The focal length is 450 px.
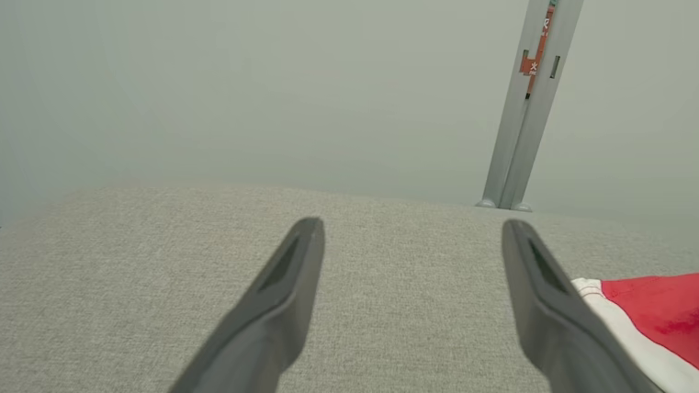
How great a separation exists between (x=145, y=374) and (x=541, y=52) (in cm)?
67.0

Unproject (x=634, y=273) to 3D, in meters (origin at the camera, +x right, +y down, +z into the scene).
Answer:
(0.248, 0.067, 0.364)

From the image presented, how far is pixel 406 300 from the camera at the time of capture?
31.3cm

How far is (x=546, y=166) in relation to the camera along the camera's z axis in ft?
2.47

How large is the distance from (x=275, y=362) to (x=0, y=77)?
895 millimetres

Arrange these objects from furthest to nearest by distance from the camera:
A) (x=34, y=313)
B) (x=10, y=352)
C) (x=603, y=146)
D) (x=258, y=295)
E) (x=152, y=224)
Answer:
(x=603, y=146) > (x=152, y=224) > (x=34, y=313) > (x=10, y=352) > (x=258, y=295)

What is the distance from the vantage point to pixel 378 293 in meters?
0.32

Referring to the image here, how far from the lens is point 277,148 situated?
0.78m

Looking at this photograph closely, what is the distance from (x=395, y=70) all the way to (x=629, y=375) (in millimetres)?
680

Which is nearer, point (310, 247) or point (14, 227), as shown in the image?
point (310, 247)

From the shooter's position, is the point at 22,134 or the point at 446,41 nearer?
the point at 446,41

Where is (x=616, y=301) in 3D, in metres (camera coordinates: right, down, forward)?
(0.200, 0.079, 0.314)

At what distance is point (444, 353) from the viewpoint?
271 mm

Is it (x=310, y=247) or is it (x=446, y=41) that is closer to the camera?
(x=310, y=247)

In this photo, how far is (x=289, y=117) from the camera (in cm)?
75.0

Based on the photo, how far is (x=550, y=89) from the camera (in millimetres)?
694

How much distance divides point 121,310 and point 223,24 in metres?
0.52

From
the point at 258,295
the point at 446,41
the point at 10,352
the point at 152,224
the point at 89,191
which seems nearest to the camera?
the point at 258,295

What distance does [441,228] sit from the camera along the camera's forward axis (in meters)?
0.42

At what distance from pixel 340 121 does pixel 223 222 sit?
1.264ft

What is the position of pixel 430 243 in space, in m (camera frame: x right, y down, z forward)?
(0.071, 0.041, 0.386)

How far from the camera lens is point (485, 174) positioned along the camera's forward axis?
0.77 meters

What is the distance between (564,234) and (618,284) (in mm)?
103
